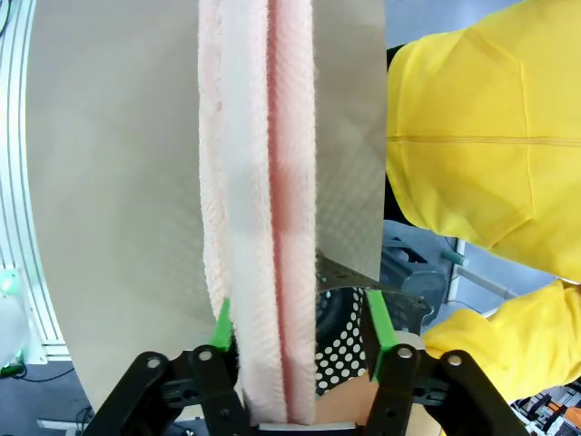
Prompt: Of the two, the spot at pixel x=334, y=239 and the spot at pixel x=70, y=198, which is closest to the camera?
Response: spot at pixel x=70, y=198

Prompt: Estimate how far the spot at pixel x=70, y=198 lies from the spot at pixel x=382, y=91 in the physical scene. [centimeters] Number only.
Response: 54.0

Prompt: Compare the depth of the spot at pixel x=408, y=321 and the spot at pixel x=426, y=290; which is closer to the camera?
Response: spot at pixel x=408, y=321

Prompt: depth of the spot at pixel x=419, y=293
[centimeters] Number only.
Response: 127.9

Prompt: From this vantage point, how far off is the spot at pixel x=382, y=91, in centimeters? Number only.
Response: 52.8

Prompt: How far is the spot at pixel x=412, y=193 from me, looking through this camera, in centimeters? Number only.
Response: 57.0

